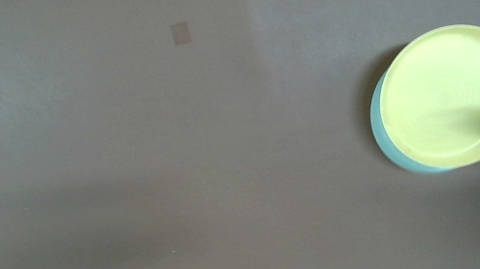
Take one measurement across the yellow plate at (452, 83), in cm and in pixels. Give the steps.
True span ~ 18.6 cm
Edge pixels: (449, 26), (449, 166)
Apparent span = 166 - 26 = 140 px
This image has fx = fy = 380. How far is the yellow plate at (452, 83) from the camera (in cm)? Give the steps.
Depth = focal length * true span / apparent span = 380 * 18.6 / 140 = 50.5 cm
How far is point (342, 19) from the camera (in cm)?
51.5
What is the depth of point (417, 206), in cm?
54.7
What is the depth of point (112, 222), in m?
0.555
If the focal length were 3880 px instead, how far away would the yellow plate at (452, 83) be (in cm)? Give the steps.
Depth = focal length * true span / apparent span = 3880 * 18.6 / 140 = 515.5 cm
